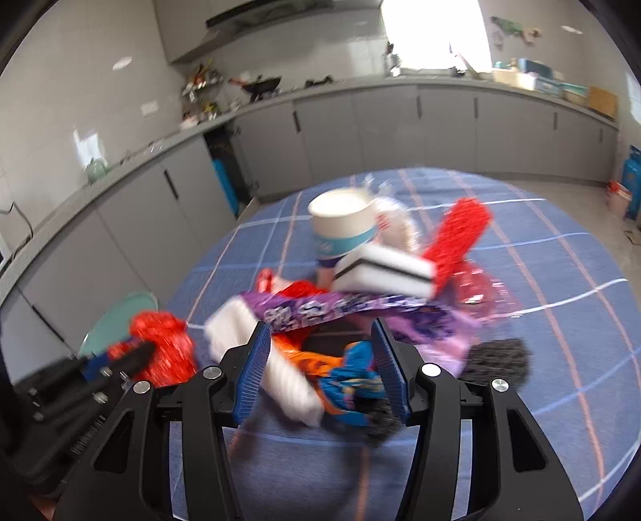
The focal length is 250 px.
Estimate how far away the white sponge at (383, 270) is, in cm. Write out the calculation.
Physical size ≈ 2.9 cm
Endpoints: (382, 293), (386, 246)
Size in the image = √((386 - 382)² + (293 - 246)²) = 47 px
Distance = focal length · physical size / size in the image = 250 · 2.9 / 47 = 15.4 cm
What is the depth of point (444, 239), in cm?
18.4
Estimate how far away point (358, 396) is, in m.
0.12
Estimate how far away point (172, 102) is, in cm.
145.7
